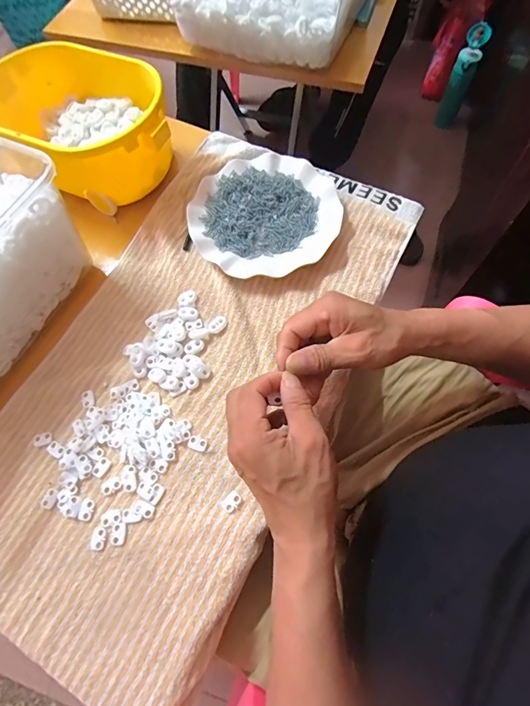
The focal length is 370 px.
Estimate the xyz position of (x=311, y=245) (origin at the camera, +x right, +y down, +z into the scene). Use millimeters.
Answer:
(56, -128, 440)

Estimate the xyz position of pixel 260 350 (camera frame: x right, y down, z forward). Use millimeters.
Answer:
(-4, -3, 404)

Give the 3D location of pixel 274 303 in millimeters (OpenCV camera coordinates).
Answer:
(11, -57, 425)

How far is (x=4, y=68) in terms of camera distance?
46.8cm

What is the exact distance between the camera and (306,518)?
0.868ft

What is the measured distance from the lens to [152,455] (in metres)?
0.361

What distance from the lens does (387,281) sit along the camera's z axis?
17.04 inches

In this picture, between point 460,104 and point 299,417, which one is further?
point 460,104

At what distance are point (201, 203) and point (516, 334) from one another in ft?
1.216

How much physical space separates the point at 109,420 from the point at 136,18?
0.729 meters

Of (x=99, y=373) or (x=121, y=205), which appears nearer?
(x=99, y=373)

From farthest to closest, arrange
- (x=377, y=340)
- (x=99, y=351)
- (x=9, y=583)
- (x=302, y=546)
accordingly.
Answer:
(x=99, y=351), (x=9, y=583), (x=377, y=340), (x=302, y=546)

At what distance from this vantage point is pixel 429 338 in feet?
1.021

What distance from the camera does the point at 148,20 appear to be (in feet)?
2.167

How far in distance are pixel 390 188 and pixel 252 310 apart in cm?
125.2

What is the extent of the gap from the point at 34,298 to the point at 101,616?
0.309m

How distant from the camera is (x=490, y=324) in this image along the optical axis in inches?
12.36

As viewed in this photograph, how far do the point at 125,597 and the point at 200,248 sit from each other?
1.169 ft

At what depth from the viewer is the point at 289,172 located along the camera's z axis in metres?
0.481

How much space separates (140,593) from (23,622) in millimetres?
102

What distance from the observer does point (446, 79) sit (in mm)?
1172

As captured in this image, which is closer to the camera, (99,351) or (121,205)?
(99,351)

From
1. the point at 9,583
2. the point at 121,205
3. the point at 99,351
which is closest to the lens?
the point at 9,583
